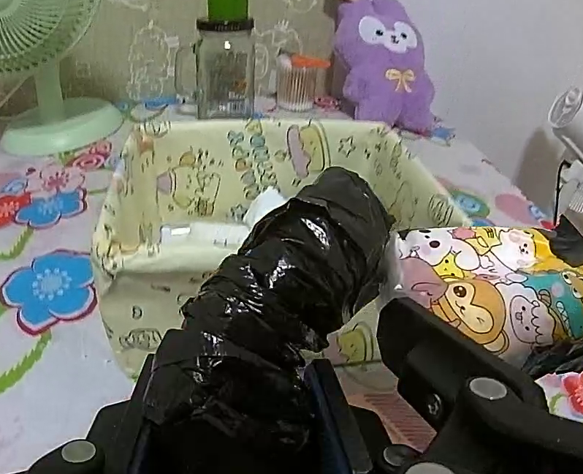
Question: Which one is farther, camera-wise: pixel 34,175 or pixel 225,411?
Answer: Pixel 34,175

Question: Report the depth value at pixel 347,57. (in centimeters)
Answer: 60.2 cm

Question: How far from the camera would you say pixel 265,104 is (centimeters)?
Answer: 65.5 cm

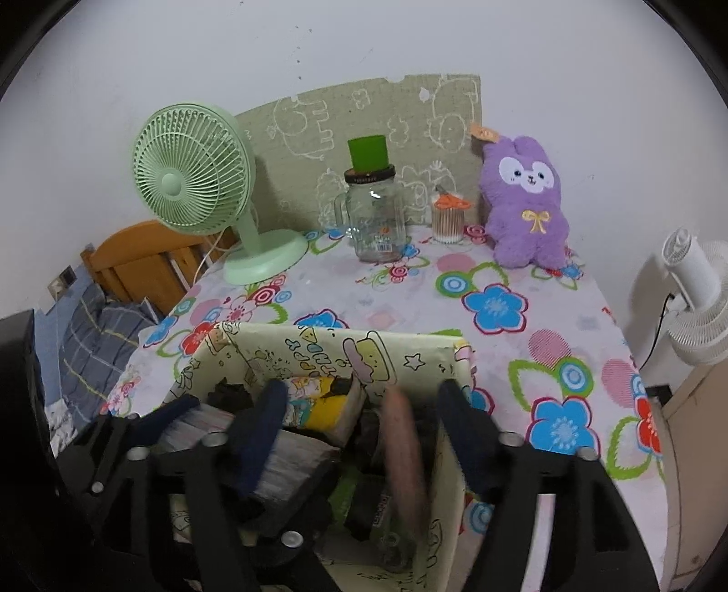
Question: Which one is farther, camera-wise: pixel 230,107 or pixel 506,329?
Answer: Pixel 230,107

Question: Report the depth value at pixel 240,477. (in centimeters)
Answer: 6.4 cm

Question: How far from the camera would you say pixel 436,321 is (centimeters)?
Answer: 31.3 cm

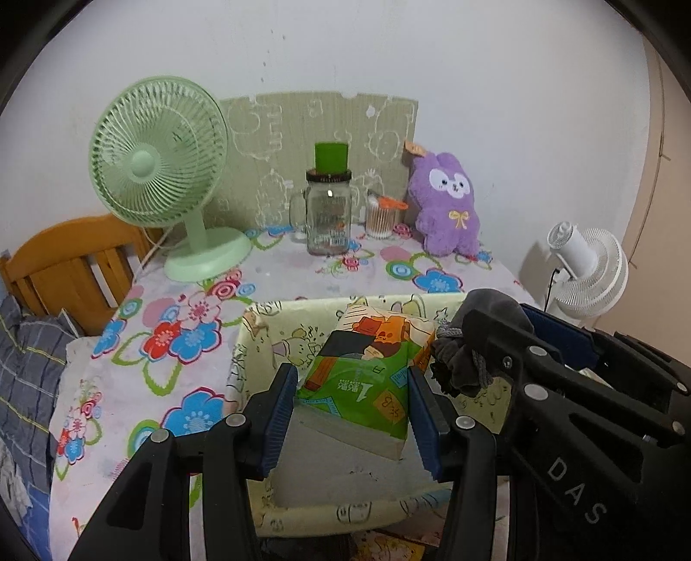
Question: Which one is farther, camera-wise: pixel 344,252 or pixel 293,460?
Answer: Pixel 344,252

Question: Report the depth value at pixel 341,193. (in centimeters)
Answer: 38.7 cm

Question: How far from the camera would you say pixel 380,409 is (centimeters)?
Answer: 10.1 cm

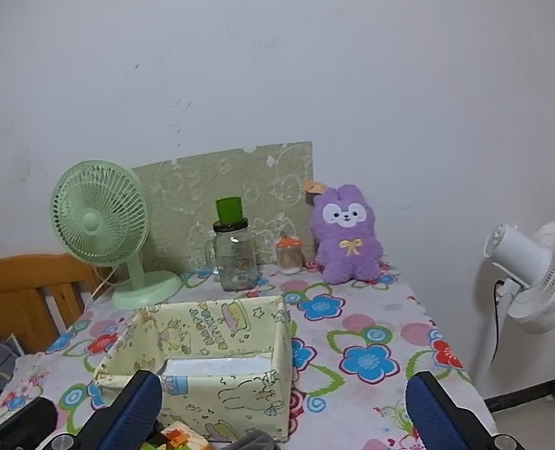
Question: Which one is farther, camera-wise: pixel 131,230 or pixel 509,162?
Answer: Pixel 509,162

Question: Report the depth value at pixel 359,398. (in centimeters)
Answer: 32.9 cm

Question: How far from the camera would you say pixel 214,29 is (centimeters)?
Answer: 66.4 cm

